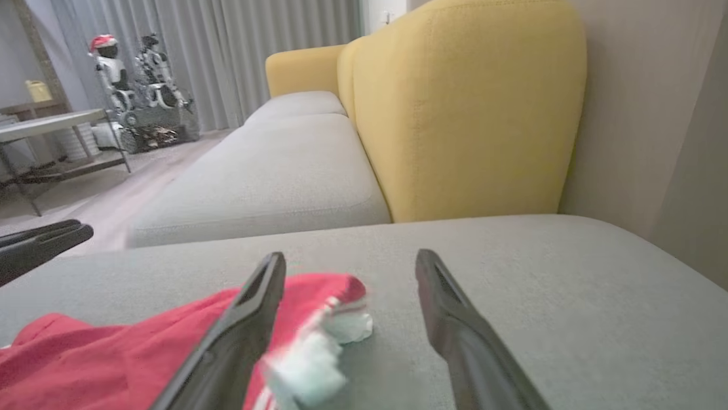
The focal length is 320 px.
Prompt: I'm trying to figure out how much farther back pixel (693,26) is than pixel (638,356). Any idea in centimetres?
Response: 16.3cm

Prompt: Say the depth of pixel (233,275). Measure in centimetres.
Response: 36.2cm

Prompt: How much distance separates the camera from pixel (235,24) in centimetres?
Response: 336.0cm

